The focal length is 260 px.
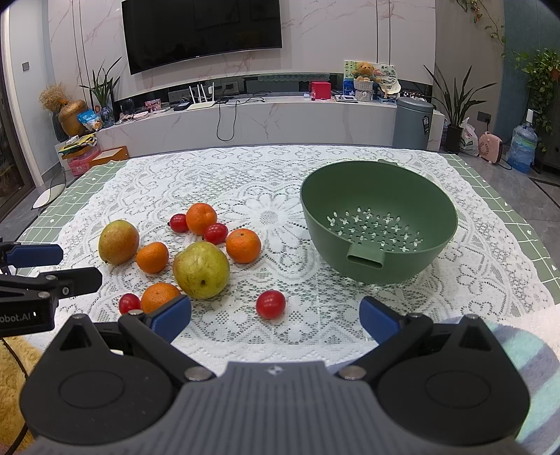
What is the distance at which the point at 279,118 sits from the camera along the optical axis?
1.686m

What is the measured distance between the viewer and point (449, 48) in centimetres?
132.7

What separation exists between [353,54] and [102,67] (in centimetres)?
211.0

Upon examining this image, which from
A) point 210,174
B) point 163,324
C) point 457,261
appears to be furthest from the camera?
point 210,174

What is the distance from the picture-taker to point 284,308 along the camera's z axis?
280 mm

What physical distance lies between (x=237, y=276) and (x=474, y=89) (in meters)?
2.336

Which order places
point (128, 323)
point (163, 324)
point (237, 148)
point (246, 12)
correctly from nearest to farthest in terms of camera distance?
1. point (128, 323)
2. point (163, 324)
3. point (237, 148)
4. point (246, 12)

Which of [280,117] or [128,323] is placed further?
[280,117]

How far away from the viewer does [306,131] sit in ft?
5.667

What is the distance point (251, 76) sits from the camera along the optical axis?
69.37 inches

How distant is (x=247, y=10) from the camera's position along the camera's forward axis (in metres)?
1.310

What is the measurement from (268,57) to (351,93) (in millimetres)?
678

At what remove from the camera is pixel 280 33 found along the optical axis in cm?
142.2

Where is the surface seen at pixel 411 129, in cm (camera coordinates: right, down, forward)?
(86.5, -67.5, 141.6)

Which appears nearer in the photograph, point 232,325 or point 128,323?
point 128,323

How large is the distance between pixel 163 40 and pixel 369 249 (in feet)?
6.999

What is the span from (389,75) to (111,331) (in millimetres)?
2132

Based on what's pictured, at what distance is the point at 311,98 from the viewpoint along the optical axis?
5.550 ft

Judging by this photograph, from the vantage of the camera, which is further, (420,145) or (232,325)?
(420,145)

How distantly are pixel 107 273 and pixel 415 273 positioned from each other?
1.349ft

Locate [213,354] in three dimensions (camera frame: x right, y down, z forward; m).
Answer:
(-0.062, 0.119, 0.239)

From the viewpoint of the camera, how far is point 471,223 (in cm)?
36.7

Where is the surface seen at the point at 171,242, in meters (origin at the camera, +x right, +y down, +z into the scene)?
(-0.160, 0.010, 0.383)
